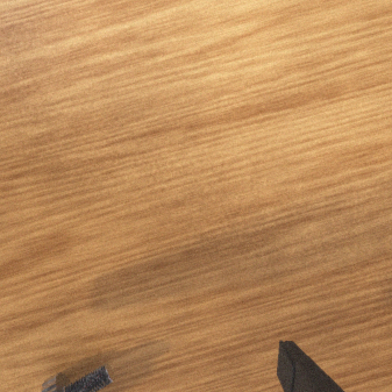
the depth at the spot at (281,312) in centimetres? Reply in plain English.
The depth is 21.1cm.

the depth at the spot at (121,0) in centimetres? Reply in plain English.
The depth is 16.9cm.

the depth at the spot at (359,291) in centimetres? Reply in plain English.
The depth is 21.4cm.

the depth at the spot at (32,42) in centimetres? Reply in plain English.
The depth is 16.8cm.

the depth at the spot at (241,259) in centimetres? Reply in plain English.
The depth is 20.2cm.

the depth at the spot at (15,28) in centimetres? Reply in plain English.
The depth is 16.6cm.

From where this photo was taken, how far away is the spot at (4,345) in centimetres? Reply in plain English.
About 19.6cm from the camera.

